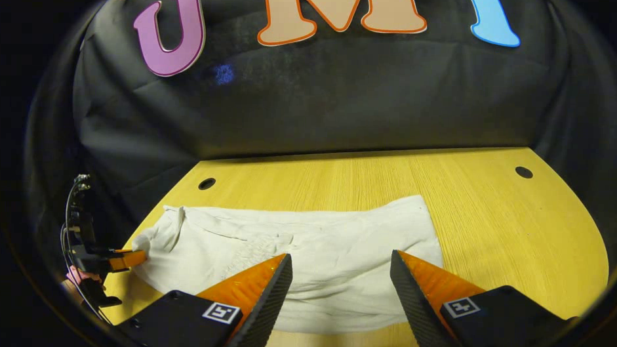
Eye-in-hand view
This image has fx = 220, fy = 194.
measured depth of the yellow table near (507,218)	26.1 cm
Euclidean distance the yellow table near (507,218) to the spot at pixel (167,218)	81.0 cm
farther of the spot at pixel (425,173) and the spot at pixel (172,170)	the spot at pixel (172,170)
